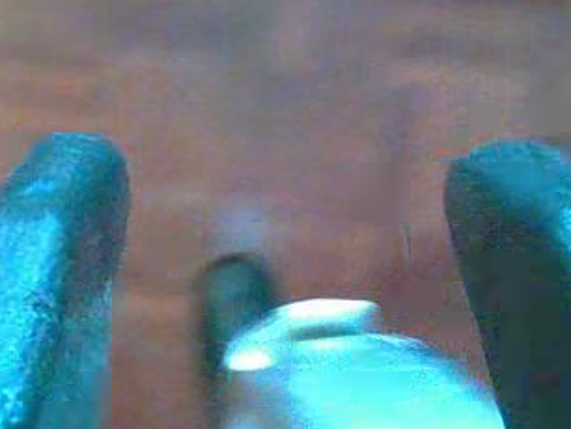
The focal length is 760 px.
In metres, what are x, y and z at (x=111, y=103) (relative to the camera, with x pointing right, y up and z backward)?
(-0.148, 0.094, -0.626)

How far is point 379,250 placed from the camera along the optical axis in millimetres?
659

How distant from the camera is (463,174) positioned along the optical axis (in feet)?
0.329

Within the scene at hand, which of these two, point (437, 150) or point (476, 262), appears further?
point (437, 150)

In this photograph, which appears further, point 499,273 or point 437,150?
point 437,150

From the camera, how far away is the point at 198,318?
645 millimetres

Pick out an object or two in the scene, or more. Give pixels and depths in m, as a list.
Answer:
- wooden floor (250, 23): 0.628 m

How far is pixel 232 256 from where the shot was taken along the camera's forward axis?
642 mm

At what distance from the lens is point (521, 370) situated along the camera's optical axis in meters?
0.085

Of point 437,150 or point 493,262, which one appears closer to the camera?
point 493,262

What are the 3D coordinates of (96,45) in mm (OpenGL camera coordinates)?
(-161, 144, -620)

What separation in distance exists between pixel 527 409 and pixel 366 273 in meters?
0.578

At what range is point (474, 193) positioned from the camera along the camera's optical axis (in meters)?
0.096

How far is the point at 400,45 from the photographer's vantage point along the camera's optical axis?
64.2cm

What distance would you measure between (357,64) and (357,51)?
0.037 ft

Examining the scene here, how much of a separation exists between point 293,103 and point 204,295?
17.9 centimetres

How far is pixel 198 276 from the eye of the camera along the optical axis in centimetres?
64.5
